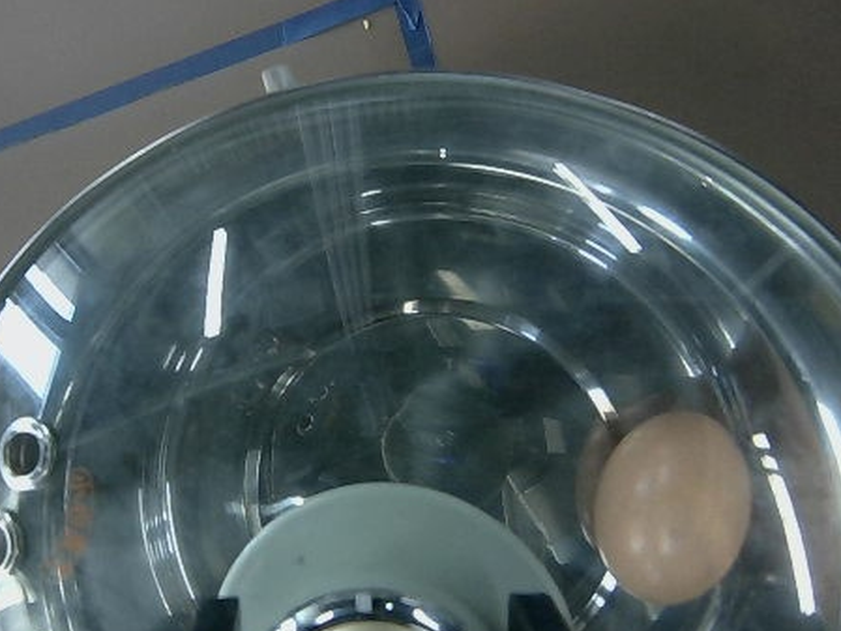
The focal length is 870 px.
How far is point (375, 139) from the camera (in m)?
0.229
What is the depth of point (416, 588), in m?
0.153
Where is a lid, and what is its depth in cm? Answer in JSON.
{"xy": [371, 242], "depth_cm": 26.1}
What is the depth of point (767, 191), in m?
0.192
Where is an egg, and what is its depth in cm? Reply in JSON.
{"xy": [671, 508], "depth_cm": 25.1}
